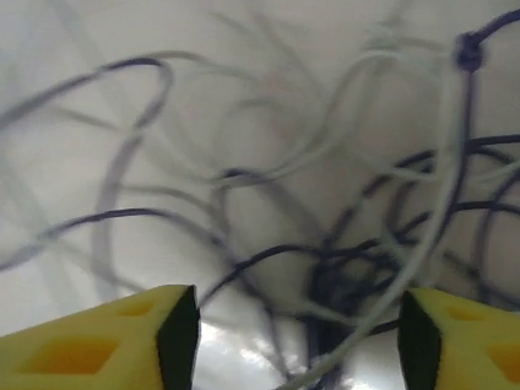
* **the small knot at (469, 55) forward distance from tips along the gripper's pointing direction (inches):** 1.9
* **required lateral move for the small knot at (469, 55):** right
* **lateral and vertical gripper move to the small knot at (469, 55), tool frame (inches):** right 1.6, up 1.5
